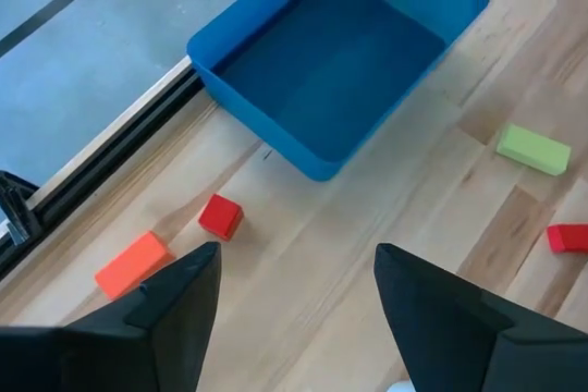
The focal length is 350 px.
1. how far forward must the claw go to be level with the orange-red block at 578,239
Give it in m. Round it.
roughly 0.19 m
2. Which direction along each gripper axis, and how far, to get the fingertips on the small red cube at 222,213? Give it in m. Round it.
0.05 m left, 0.06 m down and 0.19 m forward
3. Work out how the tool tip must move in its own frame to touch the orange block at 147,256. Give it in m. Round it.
0.12 m left, 0.09 m down and 0.17 m forward
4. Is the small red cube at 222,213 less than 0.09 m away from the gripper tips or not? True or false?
false
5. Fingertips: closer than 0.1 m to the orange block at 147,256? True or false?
false
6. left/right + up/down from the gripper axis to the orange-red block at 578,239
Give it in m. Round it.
0.27 m right and 0.09 m down
